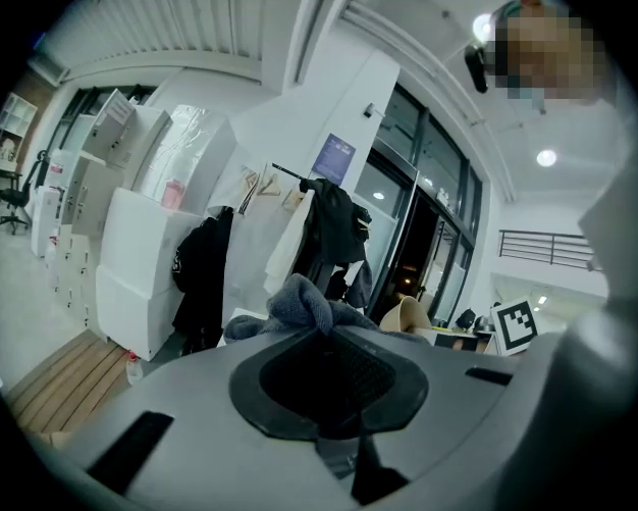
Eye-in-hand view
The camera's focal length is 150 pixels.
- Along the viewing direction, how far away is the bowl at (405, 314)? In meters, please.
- 0.22 meters
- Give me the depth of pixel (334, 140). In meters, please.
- 1.23 meters
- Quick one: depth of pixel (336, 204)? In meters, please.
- 0.95 meters
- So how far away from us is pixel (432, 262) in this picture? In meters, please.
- 2.22 meters
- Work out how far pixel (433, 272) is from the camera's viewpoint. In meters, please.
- 2.31 meters
